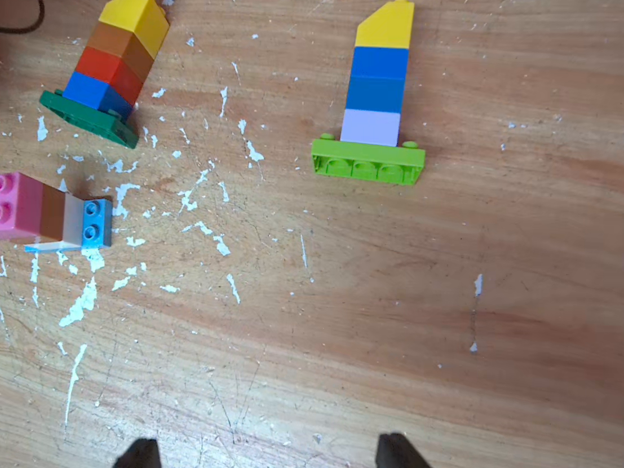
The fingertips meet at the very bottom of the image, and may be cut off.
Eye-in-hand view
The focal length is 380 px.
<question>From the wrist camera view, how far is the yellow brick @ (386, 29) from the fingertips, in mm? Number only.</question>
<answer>229</answer>
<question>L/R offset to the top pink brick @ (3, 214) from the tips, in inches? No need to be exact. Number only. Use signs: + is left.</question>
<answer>6</answer>
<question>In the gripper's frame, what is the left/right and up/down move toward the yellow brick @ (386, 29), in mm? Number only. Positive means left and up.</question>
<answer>(-70, 92)</answer>
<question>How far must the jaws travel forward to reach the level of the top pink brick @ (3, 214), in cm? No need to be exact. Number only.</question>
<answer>13</answer>
